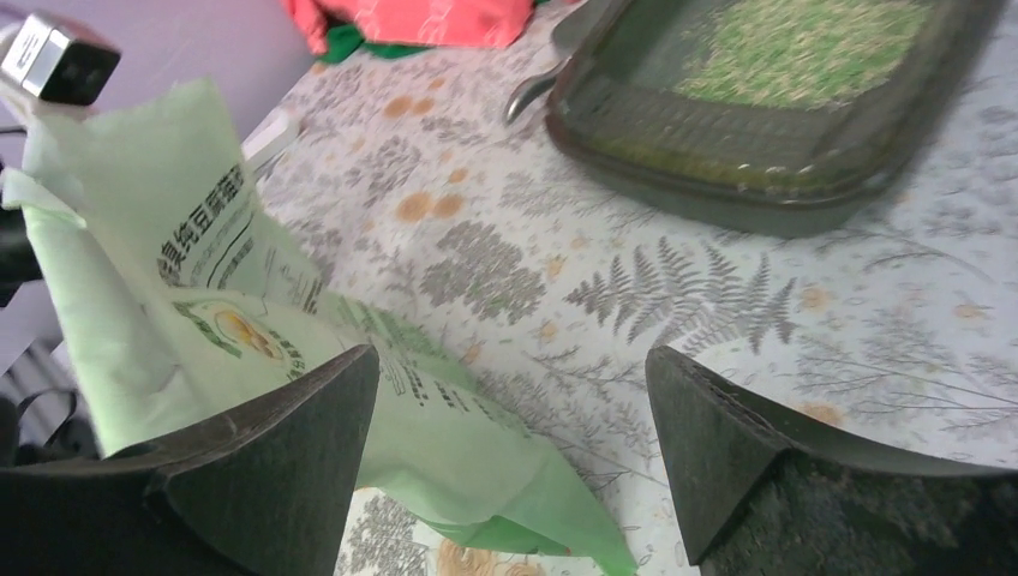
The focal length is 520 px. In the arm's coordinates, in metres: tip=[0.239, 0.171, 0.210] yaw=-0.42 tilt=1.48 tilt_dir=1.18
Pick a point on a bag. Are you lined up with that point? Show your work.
Bag: pixel (199, 315)
Going straight down, the gripper lands at: (637, 504)
Offset right in the picture ≈ -0.121 m
Offset up in the picture ≈ 0.035 m
Picture right, in the arm's axes = (cos(yaw), sin(yaw)) = (cos(-0.42), sin(-0.42)) = (0.913, -0.408)
Picture up, in the arm's axes = (-sin(yaw), cos(yaw)) = (0.408, 0.913)
Move = offset right · picture right + offset up · picture up = -0.121 · (0.913, -0.408) + 0.035 · (0.408, 0.913) = (-0.096, 0.081) m
New position = tip + move = (0.239, 0.171) + (-0.096, 0.081) = (0.143, 0.252) m
Length of the move = √((-0.096)² + 0.081²) = 0.126 m
Lined up (within 0.02 m)? 0.126 ≥ 0.02, so no
